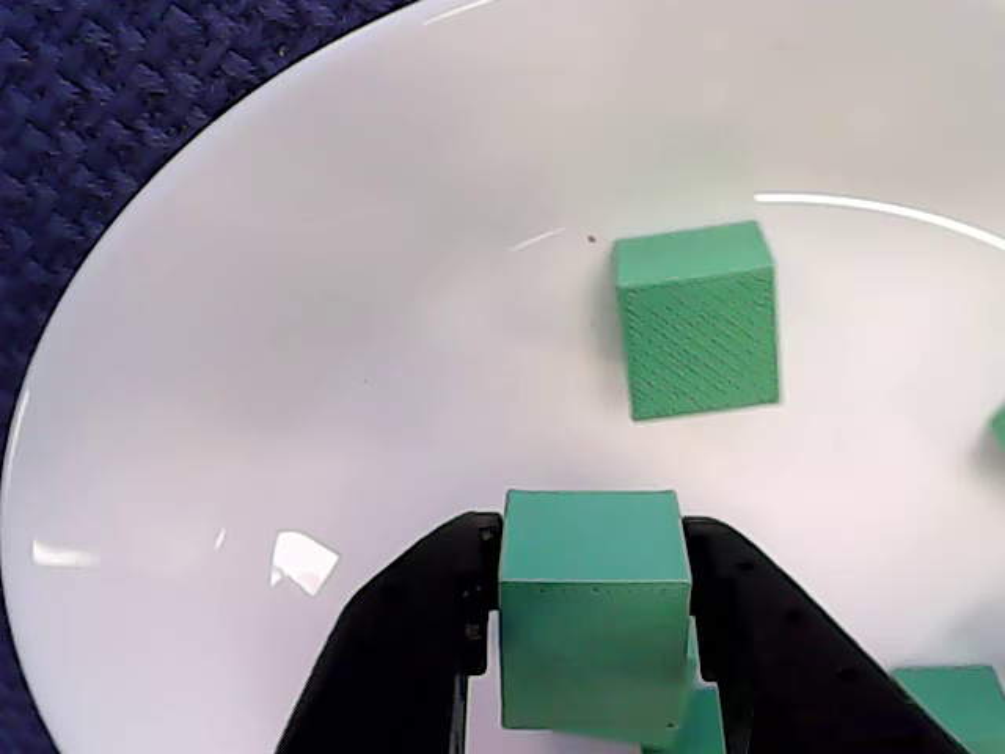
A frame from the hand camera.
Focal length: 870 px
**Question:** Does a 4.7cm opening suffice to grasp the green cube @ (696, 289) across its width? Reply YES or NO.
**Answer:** YES

